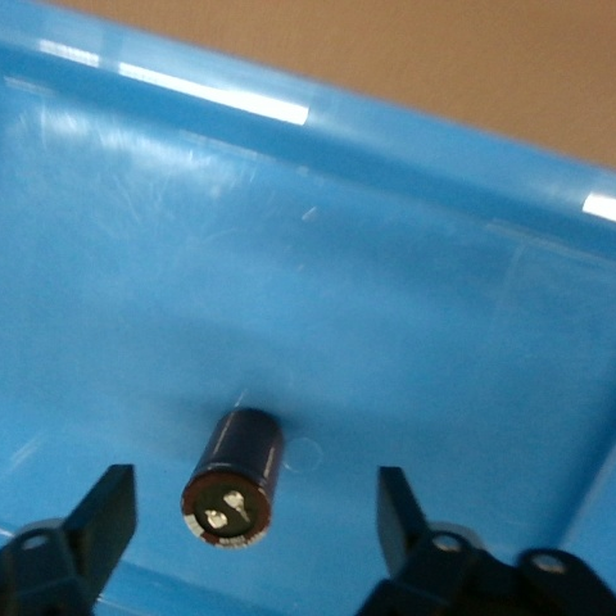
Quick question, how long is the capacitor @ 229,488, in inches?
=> About 2.0in
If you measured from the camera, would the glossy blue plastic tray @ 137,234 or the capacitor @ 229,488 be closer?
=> The capacitor
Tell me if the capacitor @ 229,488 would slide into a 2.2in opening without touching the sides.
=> Yes
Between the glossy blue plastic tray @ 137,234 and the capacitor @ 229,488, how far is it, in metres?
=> About 0.098m
